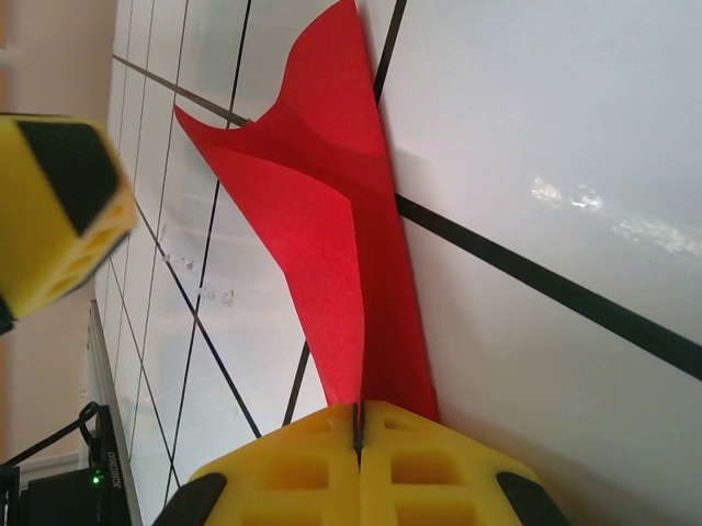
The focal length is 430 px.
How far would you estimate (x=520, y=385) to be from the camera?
2.92 inches

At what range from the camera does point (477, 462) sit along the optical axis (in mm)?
65

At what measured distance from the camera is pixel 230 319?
0.182 metres

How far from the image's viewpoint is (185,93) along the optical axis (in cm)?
24.2

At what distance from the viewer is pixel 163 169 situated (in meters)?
0.282

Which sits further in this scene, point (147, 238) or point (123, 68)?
point (123, 68)

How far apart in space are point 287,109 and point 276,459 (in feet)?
0.333

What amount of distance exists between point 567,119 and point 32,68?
60.1 cm

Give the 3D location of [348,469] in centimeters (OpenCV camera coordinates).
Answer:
(0.0, 3.0, 6.4)

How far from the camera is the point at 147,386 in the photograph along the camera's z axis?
0.313 m

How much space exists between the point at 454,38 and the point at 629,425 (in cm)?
7.6

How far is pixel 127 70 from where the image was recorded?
15.90 inches

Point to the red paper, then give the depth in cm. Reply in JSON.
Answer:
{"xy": [330, 219], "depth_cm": 11.2}

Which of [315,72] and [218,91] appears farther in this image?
[218,91]

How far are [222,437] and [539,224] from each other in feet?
0.547

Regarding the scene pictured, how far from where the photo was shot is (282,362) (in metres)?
0.144

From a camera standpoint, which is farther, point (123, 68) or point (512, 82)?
point (123, 68)

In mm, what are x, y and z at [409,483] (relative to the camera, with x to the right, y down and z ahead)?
(10, 36, 71)
